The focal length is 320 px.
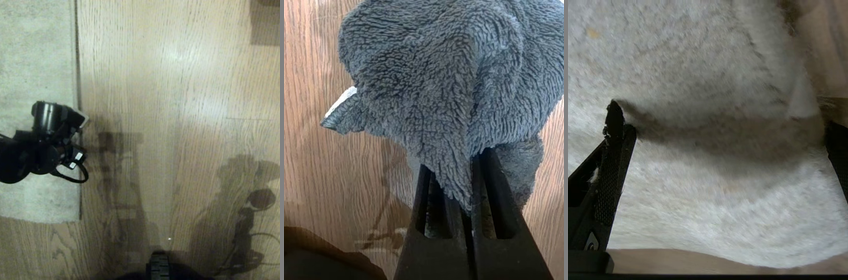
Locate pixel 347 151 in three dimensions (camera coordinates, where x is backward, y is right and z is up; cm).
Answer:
(-48.6, -12.0, -1.8)

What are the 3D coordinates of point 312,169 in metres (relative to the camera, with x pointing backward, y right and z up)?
(-0.499, -0.180, -0.047)

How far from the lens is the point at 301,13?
414mm

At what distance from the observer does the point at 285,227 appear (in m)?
0.542

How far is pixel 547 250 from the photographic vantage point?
0.565m

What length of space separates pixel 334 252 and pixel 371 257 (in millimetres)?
66

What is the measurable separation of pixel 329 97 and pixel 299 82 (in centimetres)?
4.5

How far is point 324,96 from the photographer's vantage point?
455 millimetres

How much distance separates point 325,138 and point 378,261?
0.817ft

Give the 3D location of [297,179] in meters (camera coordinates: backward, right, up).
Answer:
(-0.506, -0.206, -0.064)

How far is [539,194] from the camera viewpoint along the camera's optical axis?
517 millimetres

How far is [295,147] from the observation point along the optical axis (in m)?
0.485

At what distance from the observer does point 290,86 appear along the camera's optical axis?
17.69 inches

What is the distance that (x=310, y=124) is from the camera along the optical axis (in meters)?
0.471

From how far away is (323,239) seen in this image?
550 mm
